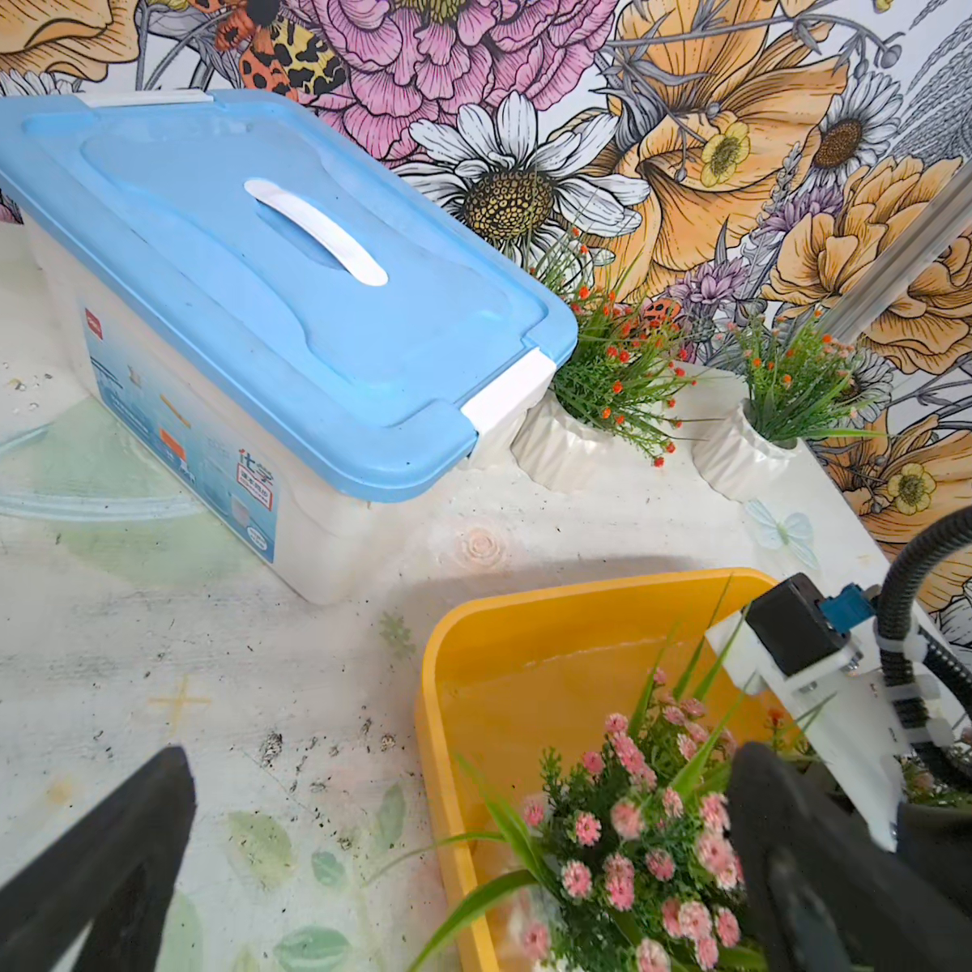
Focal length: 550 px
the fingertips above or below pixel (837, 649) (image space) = Below.
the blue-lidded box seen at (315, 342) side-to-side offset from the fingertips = Left 0.08 metres.
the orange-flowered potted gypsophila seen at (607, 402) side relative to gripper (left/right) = Right.
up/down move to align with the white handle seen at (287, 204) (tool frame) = Up 0.07 metres.
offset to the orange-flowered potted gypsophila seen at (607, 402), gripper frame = Right 0.12 metres, down 0.07 metres, forward 0.38 metres.
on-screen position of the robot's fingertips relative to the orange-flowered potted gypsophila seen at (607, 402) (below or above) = Below.
